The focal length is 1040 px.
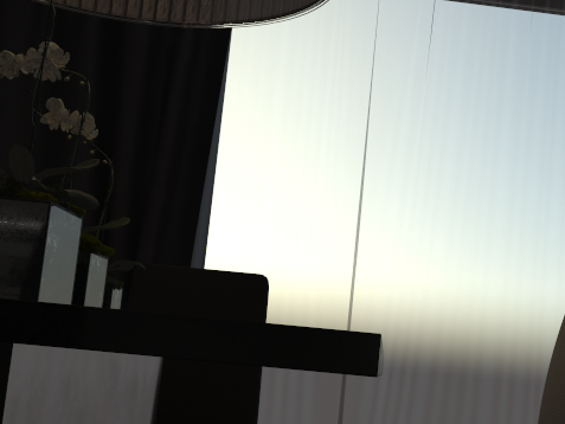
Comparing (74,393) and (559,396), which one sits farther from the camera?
(559,396)

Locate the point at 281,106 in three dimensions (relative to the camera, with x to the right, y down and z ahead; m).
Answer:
(0.00, -0.47, 4.63)

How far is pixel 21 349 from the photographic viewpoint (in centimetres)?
138

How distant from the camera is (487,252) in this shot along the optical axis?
14.9 feet

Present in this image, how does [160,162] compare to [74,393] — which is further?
[160,162]

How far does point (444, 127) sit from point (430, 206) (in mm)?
373

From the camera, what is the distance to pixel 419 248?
14.7ft

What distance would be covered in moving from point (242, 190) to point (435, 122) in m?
0.90

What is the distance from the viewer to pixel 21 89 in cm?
443

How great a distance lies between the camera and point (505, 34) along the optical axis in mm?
4687

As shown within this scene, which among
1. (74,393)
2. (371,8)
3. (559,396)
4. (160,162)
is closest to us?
(74,393)

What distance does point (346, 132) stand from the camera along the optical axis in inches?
181

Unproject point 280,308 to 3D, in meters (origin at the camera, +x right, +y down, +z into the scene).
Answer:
(-0.01, 0.41, 4.46)

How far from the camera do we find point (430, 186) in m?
4.54

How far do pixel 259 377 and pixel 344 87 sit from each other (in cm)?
208

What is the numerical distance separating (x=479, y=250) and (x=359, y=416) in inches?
34.9

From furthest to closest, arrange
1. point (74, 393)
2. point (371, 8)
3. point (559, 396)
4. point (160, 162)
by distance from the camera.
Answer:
1. point (371, 8)
2. point (160, 162)
3. point (559, 396)
4. point (74, 393)

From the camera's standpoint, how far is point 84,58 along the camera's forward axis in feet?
14.4

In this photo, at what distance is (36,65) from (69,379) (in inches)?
21.0

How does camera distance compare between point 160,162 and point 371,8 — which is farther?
point 371,8

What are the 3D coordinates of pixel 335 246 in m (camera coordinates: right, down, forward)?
(0.23, 0.15, 4.50)

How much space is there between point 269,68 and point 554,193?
4.51 ft

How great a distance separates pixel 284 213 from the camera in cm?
452
